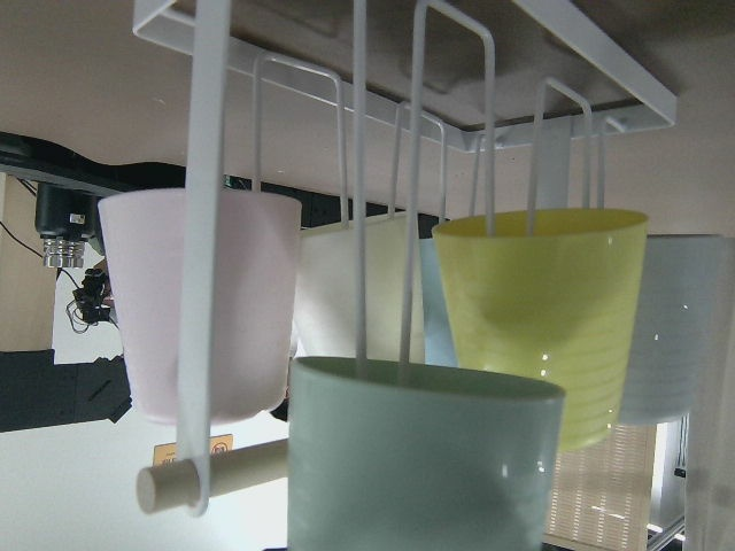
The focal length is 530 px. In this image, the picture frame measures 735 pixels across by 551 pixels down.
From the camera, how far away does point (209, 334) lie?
0.509ft

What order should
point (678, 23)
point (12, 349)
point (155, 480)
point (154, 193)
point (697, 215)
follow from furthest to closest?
point (12, 349) → point (697, 215) → point (678, 23) → point (154, 193) → point (155, 480)

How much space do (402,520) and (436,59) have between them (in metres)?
0.209

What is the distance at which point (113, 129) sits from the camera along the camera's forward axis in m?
0.422

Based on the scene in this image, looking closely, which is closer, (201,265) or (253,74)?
(201,265)

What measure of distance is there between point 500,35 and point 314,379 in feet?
0.557

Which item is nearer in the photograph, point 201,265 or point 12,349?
point 201,265

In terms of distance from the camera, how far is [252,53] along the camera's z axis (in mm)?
246

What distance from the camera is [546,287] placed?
17.0 cm

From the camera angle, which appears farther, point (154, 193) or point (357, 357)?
point (154, 193)

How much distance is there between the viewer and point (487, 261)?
177 millimetres

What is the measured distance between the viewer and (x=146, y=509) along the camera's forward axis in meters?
0.152

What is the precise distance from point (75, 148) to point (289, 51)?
340 millimetres

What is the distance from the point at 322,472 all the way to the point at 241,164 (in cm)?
46.3

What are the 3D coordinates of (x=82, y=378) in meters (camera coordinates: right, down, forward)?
(-0.595, 0.207, 1.111)

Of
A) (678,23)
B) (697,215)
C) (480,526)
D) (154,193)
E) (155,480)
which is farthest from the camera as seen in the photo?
(697,215)

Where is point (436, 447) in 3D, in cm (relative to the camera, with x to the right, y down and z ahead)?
(1.4, 3.5, 11.0)

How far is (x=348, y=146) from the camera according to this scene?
425 millimetres

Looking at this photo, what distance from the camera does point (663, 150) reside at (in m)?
0.377

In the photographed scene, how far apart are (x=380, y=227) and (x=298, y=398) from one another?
121 millimetres

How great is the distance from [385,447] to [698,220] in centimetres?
73.1

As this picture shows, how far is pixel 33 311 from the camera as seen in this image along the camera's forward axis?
1014 mm

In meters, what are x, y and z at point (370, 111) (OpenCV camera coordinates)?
(0.001, -0.094, 0.301)
